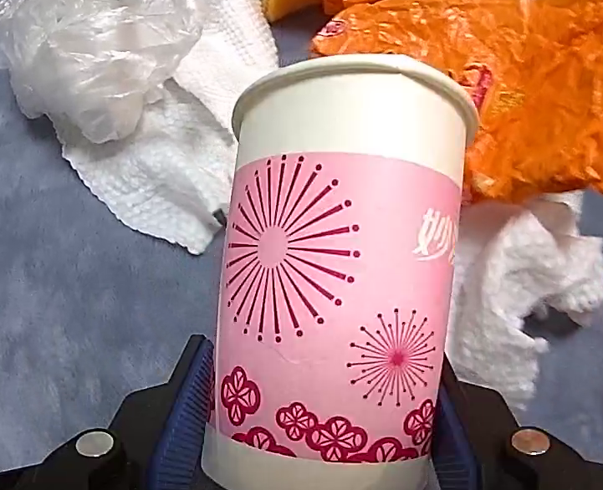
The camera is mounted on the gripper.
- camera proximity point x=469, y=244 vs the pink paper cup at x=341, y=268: pink paper cup at x=341, y=268
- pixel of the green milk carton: not in view
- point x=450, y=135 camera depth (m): 0.101
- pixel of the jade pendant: not visible
